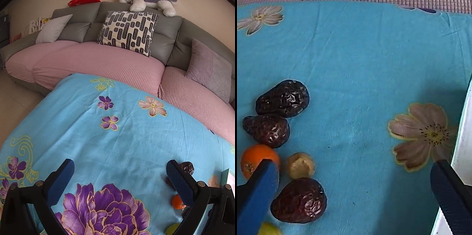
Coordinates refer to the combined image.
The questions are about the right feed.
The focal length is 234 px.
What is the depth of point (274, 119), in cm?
20.5
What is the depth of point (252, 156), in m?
0.179
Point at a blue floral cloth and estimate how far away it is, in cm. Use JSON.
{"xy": [354, 67], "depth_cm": 26.3}
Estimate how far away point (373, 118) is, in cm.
22.2
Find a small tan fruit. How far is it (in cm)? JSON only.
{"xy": [300, 164], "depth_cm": 18.1}
